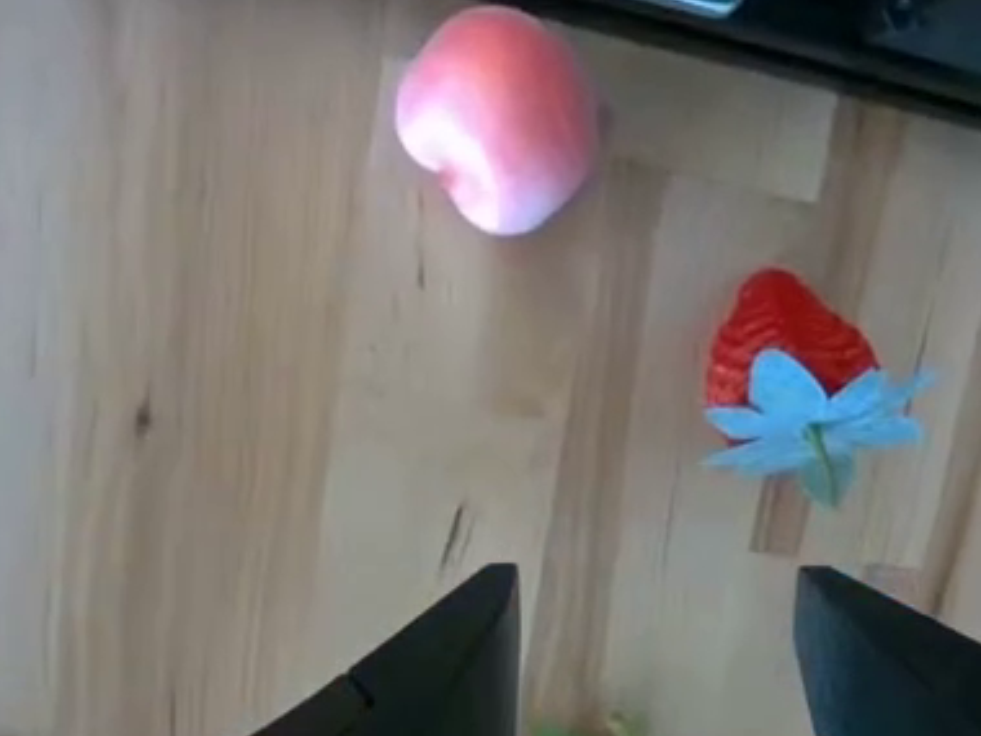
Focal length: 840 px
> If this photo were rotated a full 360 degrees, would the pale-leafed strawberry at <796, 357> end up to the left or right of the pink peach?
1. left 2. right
2. right
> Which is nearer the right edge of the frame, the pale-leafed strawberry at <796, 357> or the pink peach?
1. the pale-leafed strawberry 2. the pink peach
1. the pale-leafed strawberry
